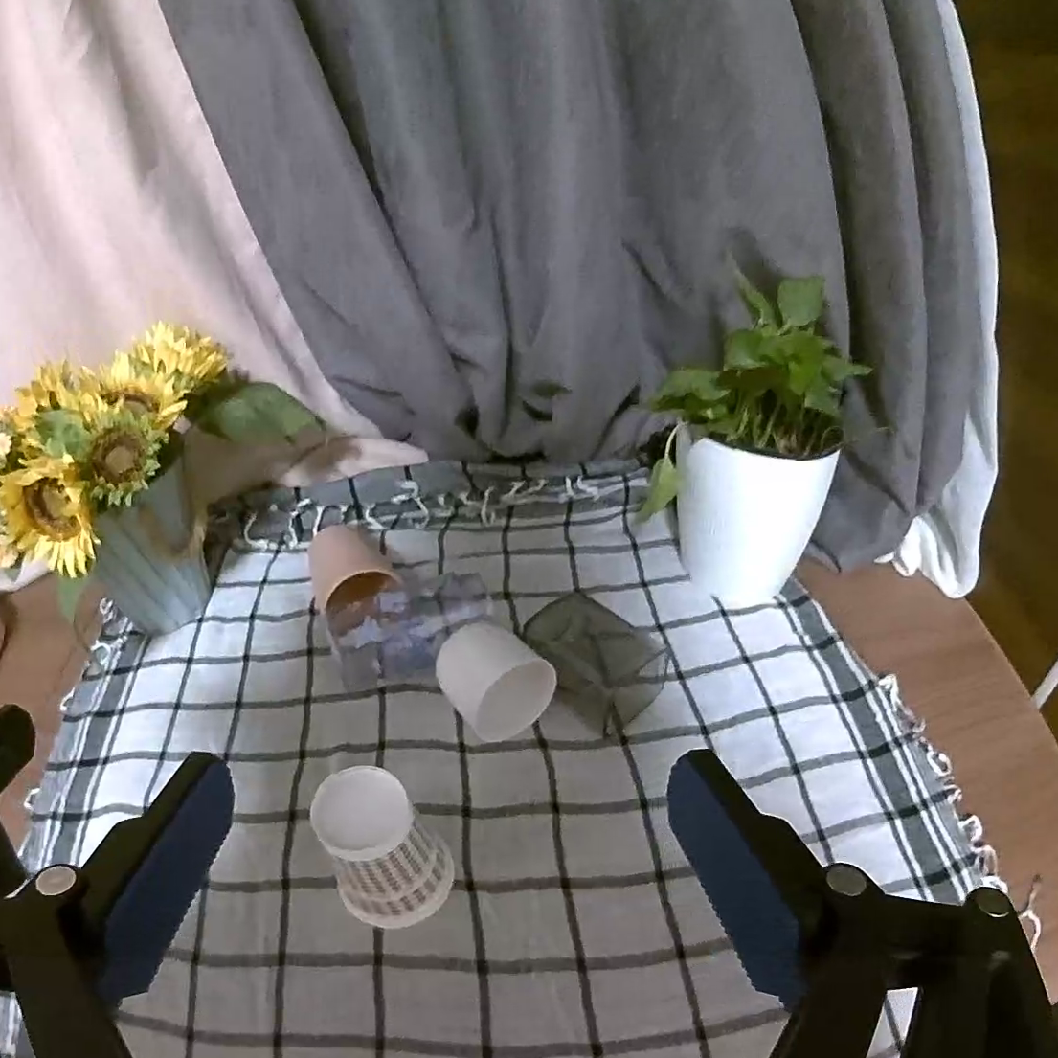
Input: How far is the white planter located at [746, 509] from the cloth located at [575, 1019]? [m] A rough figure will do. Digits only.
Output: 0.37
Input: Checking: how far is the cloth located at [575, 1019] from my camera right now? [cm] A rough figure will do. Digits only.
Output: 26
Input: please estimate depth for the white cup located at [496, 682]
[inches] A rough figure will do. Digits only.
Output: 15
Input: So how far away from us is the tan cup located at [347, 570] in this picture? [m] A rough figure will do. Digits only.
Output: 0.47
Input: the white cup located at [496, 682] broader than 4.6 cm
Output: Yes
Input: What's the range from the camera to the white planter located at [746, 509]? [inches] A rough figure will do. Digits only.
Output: 16
